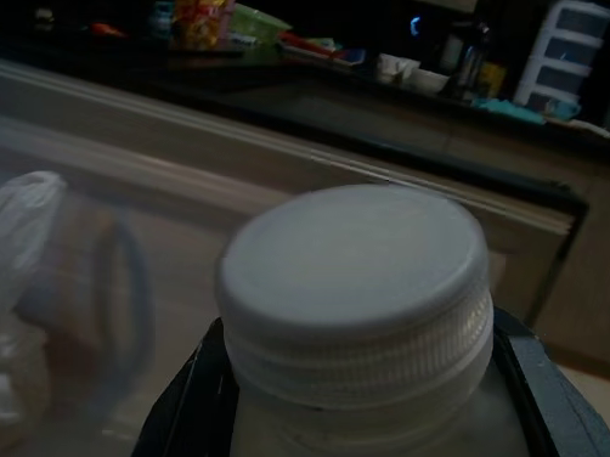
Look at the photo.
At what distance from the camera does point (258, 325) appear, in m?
0.06 m
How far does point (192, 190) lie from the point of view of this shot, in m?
0.23 m
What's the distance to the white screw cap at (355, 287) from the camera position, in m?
0.06 m
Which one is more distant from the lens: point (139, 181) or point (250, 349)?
point (139, 181)
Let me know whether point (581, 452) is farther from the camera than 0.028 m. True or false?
true
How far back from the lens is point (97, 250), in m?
0.25 m
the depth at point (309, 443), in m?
0.07 m
